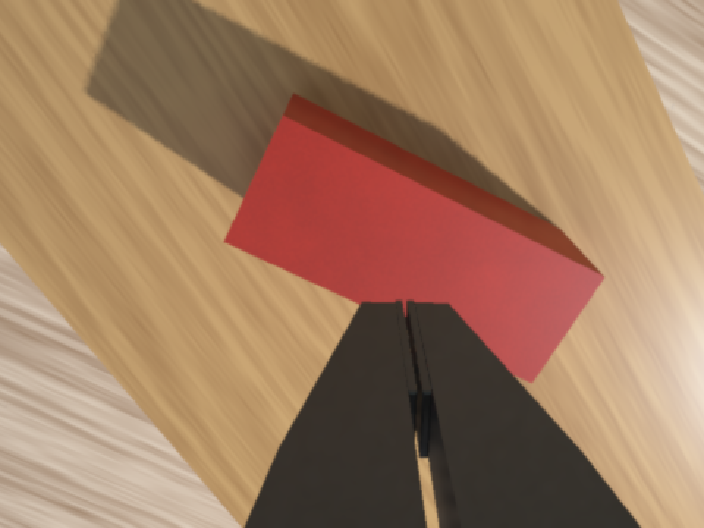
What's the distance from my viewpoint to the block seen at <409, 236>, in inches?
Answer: 7.3
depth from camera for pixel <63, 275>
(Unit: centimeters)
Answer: 23.1
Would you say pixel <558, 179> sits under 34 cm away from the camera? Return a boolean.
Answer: true
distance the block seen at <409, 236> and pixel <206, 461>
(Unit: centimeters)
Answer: 12.9
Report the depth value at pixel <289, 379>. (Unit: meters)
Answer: 0.247
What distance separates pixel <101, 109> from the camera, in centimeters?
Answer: 21.2
